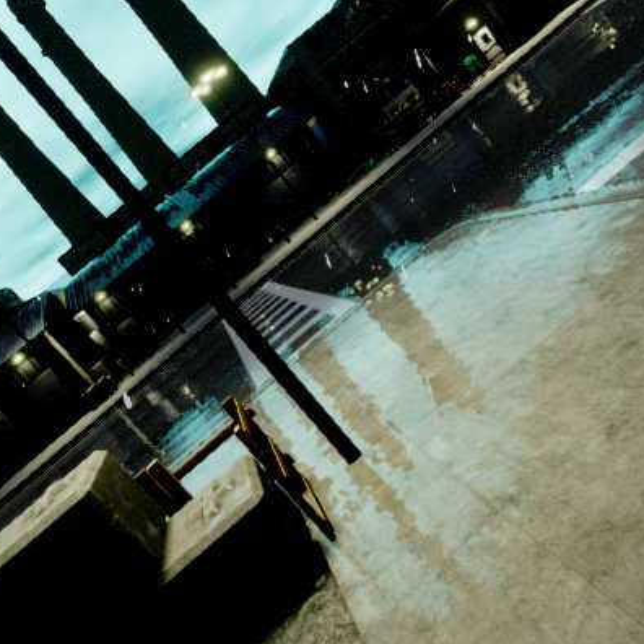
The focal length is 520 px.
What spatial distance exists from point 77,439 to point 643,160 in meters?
24.0

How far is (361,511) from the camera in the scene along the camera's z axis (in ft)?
15.4

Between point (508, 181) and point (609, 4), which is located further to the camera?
point (609, 4)

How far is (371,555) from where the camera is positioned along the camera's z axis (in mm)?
4164

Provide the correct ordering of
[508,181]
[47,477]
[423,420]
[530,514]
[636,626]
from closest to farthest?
1. [636,626]
2. [530,514]
3. [423,420]
4. [508,181]
5. [47,477]

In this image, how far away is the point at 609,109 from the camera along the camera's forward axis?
10720mm

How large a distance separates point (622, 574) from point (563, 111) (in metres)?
12.7

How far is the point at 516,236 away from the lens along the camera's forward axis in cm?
767

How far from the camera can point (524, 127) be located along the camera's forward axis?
571 inches

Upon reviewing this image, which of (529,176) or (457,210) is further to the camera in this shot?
(457,210)

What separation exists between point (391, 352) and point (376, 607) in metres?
3.86

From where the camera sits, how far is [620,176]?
25.4 ft

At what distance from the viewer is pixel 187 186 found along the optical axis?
42145 millimetres

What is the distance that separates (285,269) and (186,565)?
66.6 feet

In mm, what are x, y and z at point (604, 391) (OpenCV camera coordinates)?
(2003, 495, 4062)

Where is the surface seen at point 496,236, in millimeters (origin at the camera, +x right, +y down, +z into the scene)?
(2561, -1296, 8182)

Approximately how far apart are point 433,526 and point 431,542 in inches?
5.8

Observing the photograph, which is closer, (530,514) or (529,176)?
(530,514)

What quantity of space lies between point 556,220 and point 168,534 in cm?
607

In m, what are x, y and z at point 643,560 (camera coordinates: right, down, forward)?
(1.60, 1.20, 2.89)

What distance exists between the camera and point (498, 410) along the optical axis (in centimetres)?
465

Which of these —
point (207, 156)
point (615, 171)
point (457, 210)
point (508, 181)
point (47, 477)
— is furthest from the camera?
point (207, 156)

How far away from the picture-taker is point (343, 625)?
3968mm
